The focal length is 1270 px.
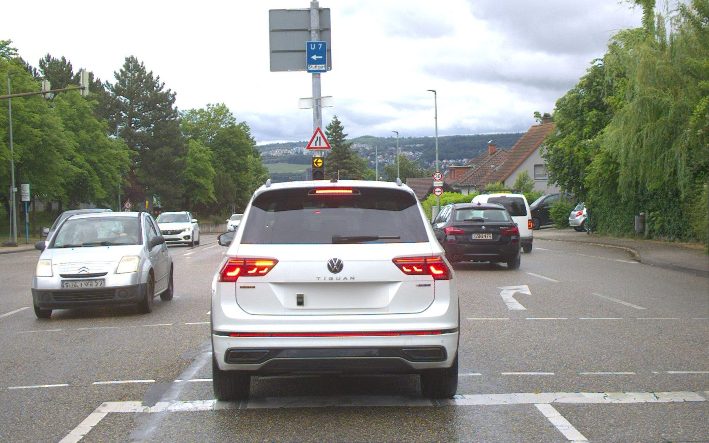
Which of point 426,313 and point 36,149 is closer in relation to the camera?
point 426,313

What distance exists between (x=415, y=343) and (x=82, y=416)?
243 centimetres

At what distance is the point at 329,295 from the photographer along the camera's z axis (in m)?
8.60

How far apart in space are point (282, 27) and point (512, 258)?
16.6 m

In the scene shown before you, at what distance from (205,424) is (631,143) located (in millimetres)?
32712

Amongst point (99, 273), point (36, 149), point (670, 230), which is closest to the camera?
point (99, 273)

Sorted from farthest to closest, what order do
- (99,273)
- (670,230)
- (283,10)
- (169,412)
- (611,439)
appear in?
(670,230) > (283,10) > (99,273) > (169,412) > (611,439)

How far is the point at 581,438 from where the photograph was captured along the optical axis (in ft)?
26.4

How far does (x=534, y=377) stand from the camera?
35.5 ft

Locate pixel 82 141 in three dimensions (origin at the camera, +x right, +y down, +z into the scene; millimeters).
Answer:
(-15555, -4303, 73055)

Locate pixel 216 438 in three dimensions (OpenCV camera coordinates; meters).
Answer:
(-0.87, 1.41, 8.13)

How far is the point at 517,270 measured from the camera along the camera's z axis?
27277mm

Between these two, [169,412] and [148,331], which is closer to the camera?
[169,412]

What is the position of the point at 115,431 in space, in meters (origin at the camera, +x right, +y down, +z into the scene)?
(-1.57, 1.41, 8.37)

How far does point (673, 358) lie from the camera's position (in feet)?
40.0

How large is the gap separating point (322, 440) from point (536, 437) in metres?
1.38

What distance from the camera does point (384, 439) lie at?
26.4 feet

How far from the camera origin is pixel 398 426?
856 cm

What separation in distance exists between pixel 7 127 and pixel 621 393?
2360 inches

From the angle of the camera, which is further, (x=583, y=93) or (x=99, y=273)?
(x=583, y=93)

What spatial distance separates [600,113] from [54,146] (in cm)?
3237

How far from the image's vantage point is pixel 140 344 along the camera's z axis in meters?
13.8

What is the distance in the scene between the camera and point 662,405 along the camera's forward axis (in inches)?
368
